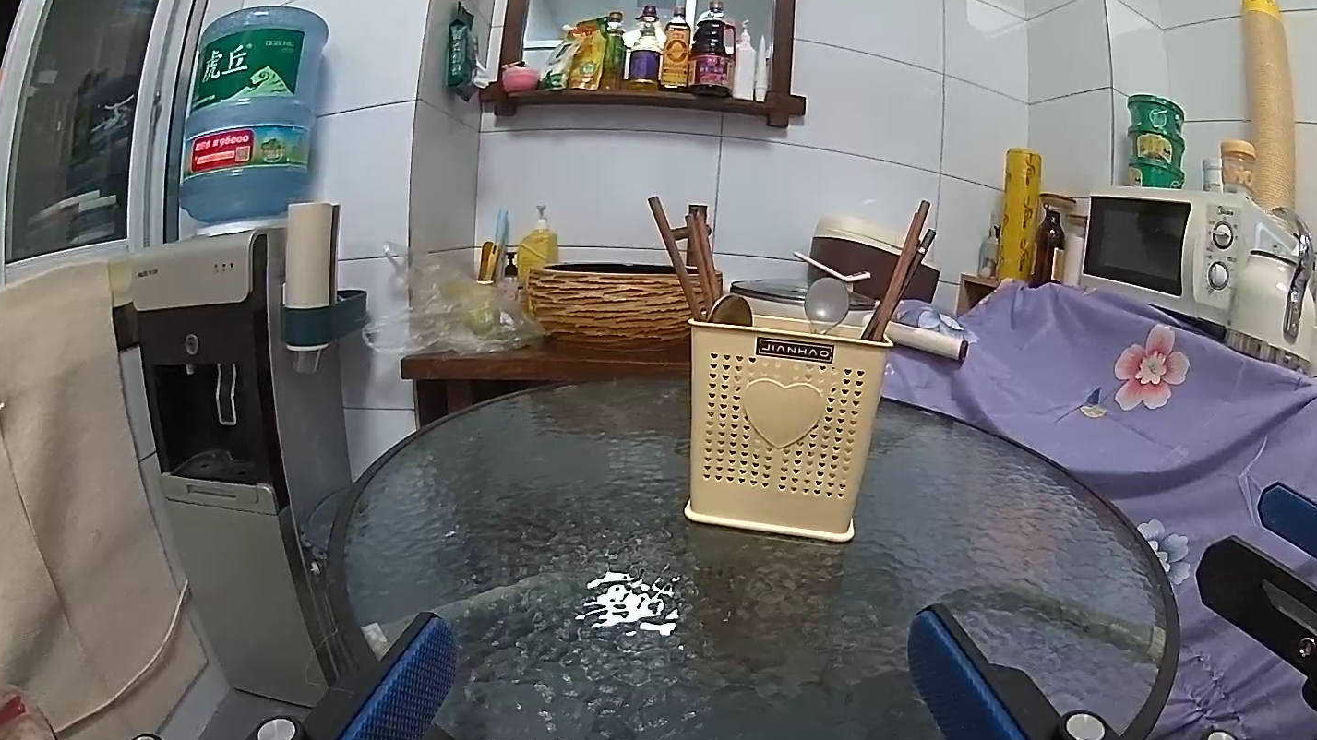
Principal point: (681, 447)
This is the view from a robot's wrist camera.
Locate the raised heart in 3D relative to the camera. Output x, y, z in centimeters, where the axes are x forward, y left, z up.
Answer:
(40.0, -7.2, 1.4)
